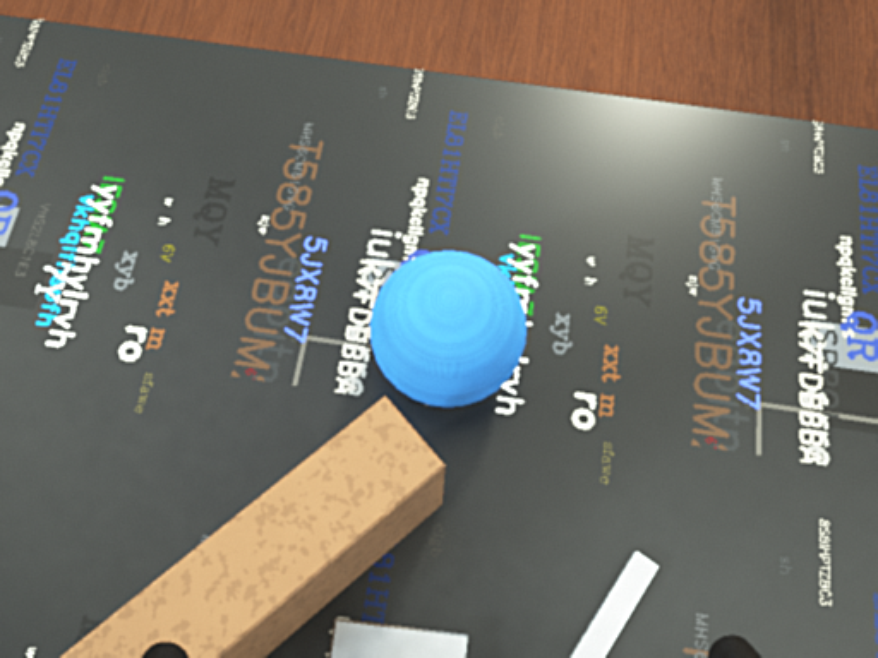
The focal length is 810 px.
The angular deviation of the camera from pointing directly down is 20 deg.
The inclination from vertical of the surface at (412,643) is 90 deg.
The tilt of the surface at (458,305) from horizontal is 8 deg.
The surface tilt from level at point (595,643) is 1 deg.
